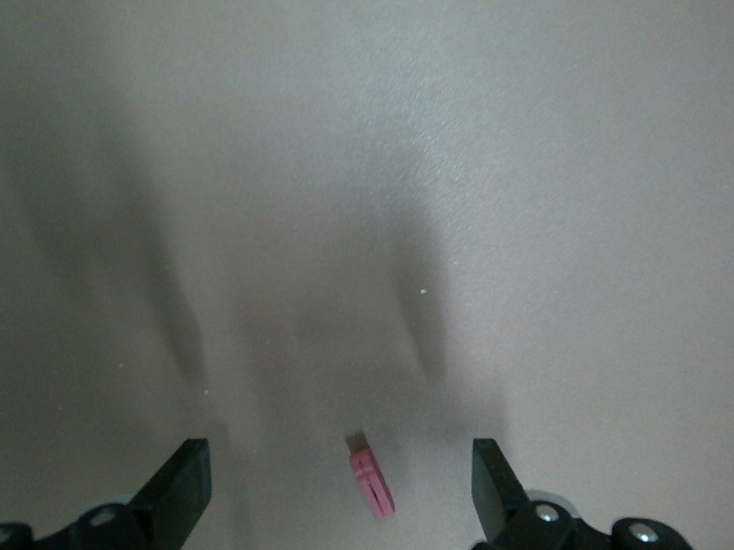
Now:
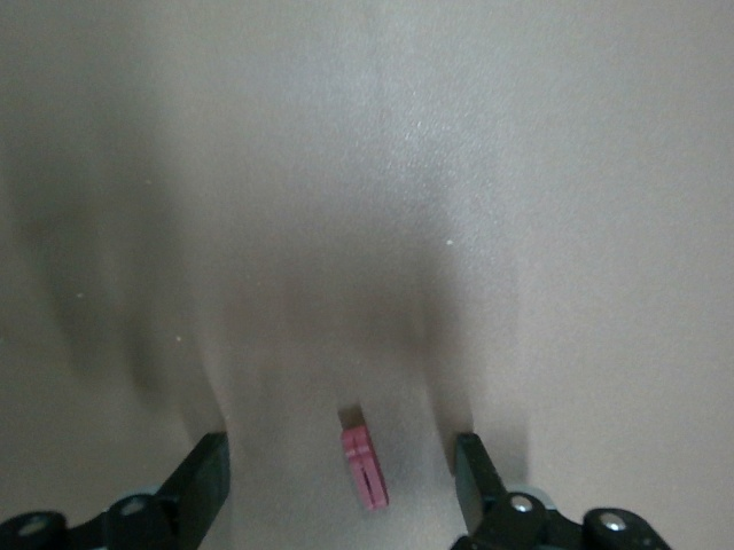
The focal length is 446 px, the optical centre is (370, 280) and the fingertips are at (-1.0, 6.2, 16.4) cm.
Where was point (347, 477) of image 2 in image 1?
[357, 492]
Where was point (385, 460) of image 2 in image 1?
[389, 471]
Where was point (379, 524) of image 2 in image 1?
[388, 528]
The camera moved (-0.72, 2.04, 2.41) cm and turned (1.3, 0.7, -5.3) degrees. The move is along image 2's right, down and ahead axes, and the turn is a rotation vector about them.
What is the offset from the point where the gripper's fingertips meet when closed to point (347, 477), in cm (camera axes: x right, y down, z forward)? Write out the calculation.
Same point in image 1: (357, 492)
Lens distortion: small
With the camera's turn undone = (357, 492) rotated by (-1.3, -0.7, 5.3) degrees = (331, 502)
Parallax in y = 502 - 477 = 25 px
Pixels from centre = 502 - 280 = 222 px
Depth = (focal length * move down - pixels from centre * move ahead) / parallax = (446 * 2.04 - 222 * 2.41) / 25 = (909.84 - 535.02) / 25 = 374.82 / 25 = 15.0 cm
Right of the camera = (x - centre x) * depth / focal length = (347 - 370) * 15.0 / 446 = -0.8 cm
Down from the camera = (y - centre y) * depth / focal length = (477 - 280) * 15.0 / 446 = 6.6 cm
From the fingertips = (right, down, depth) - fingertips = (-0.8, 6.6, 15.0) - (-1.0, 6.2, 16.4) = (0.2, 0.4, -1.4) cm
Between the fingers? yes
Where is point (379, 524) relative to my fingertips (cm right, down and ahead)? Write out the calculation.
Same point in image 1: (388, 528)
Lens distortion: small
With the camera's turn undone = (388, 528) rotated by (-1.3, -0.7, 5.3) degrees = (359, 542)
Parallax in x = 359 - 379 = -20 px
Pixels from centre = 359 - 370 = -11 px
Depth = (focal length * move right - pixels from centre * move ahead) / parallax = (446 * (-0.72) - (-11) * 2.41) / (-20) = (-321.12 - (-26.51)) / (-20) = -294.61 / (-20) = 14.7 cm
Right of the camera = (x - centre x) * depth / focal length = (379 - 370) * 14.7 / 446 = 0.3 cm
Down from the camera = (y - centre y) * depth / focal length = (524 - 280) * 14.7 / 446 = 8.0 cm
From the fingertips = (right, down, depth) - fingertips = (0.3, 8.0, 14.7) - (-1.0, 6.2, 16.4) = (1.3, 1.8, -1.7) cm
Between the fingers? maybe
